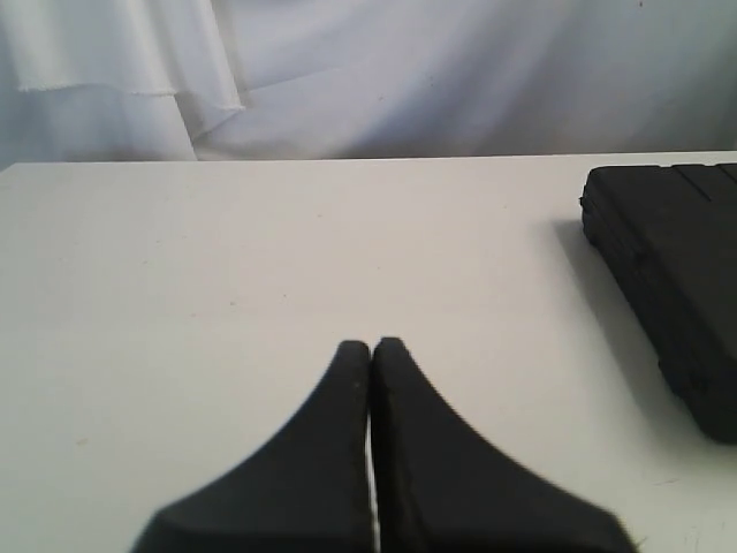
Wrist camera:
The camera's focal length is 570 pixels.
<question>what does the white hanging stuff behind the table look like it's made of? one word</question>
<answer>Fabric</answer>
<question>Say the depth of the case near <674, 278>.</question>
<answer>359 mm.</answer>
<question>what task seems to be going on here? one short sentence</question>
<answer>No clear task is visible; the gripper is just held over a mostly empty white table.</answer>
<question>How far does the camera sit from the point at <639, 297>?</question>
<answer>Roughly 395 mm.</answer>
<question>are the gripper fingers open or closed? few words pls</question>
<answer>closed, or very nearly</answer>
